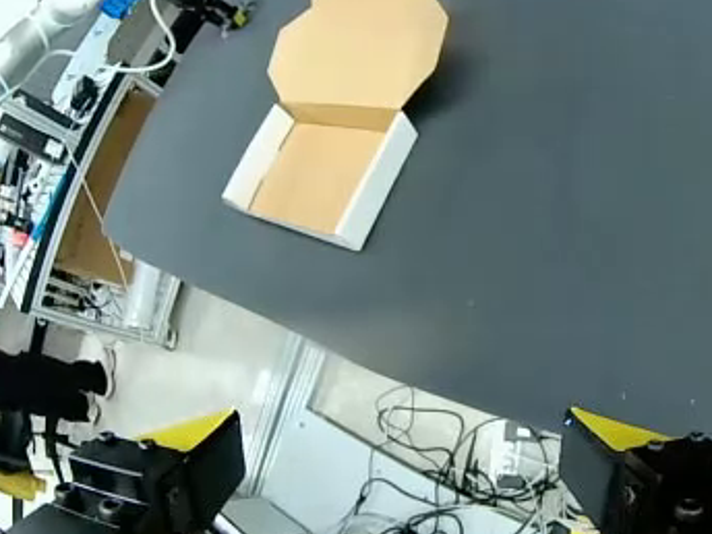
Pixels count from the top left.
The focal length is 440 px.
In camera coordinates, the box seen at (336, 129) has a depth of 20.0 in.
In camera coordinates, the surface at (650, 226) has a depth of 11.3 in.
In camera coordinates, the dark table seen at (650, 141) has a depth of 11.9 in.
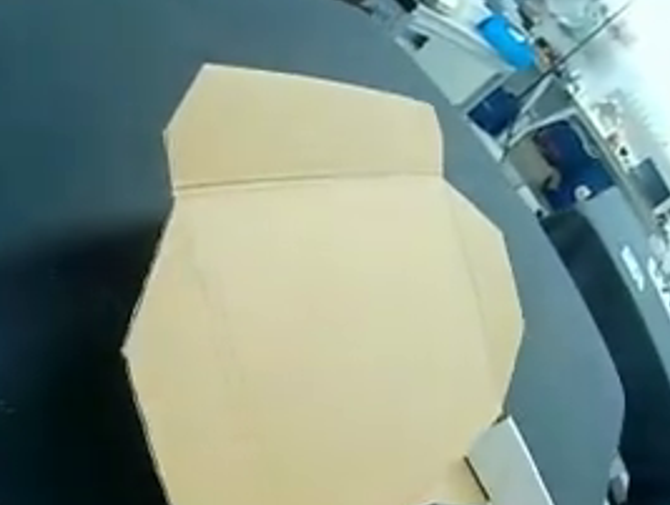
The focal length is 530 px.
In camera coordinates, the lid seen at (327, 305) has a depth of 7.4 in.
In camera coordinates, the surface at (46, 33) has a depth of 11.3 in.
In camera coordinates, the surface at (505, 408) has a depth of 15.1 in.
